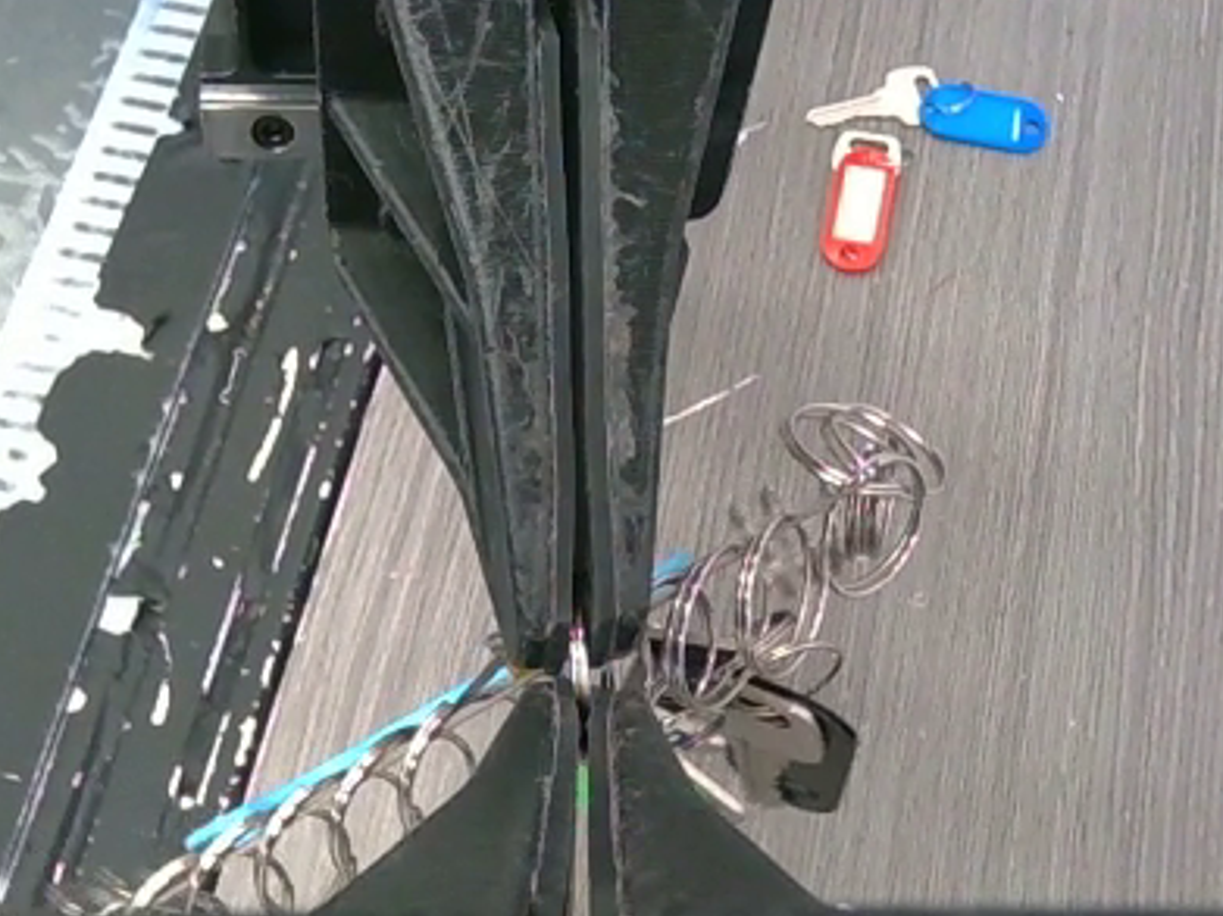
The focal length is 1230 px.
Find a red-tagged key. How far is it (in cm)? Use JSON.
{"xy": [864, 161], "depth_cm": 45.0}
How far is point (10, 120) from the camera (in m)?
0.448
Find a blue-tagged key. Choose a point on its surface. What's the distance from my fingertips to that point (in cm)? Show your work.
Where the fingertips would meet: pixel (584, 715), depth ≈ 14.9 cm
Blue-tagged key: pixel (1005, 123), depth ≈ 45.7 cm
Ahead = object depth - fingertip depth = 45.7 - 14.9 = 30.8 cm
Right of the fingertips ≈ 15.3 cm
Down from the fingertips ≈ -18.4 cm
Total distance = sqrt(ahead^2 + right^2 + down^2) = sqrt(30.8^2 + 15.3^2 + (-18.4)^2) = 39.0 cm
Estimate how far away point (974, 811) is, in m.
0.388
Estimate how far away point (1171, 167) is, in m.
0.457
